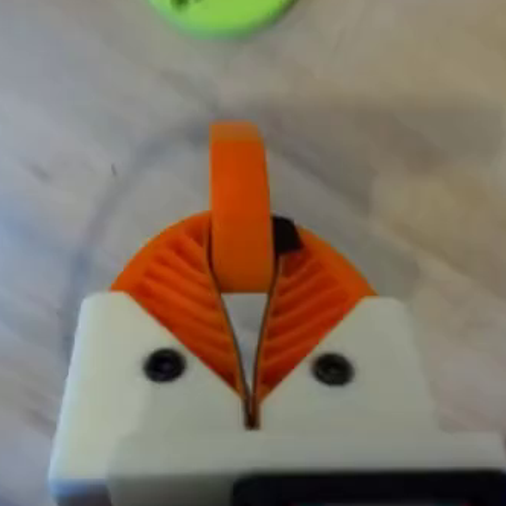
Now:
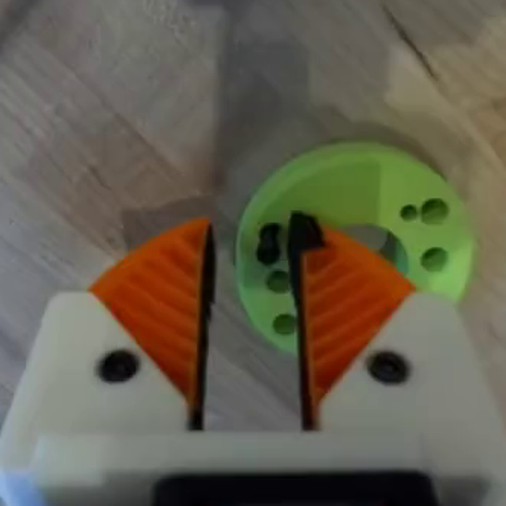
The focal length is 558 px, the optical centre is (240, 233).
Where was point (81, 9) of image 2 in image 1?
out of view
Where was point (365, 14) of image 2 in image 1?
out of view
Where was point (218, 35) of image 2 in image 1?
out of view
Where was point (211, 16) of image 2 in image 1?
out of view
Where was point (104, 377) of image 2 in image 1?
on the gripper
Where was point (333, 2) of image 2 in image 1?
out of view
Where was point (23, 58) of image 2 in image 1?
out of view
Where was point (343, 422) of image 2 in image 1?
on the gripper
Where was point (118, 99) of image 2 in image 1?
out of view
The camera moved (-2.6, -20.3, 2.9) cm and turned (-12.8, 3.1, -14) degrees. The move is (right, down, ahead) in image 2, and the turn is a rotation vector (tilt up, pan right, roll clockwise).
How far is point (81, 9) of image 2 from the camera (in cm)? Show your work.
In image 1: out of view, so can't triangulate
Depth by eye ~ 19.4 cm
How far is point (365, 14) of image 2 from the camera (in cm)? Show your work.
In image 1: out of view, so can't triangulate
Depth by eye ~ 19.7 cm
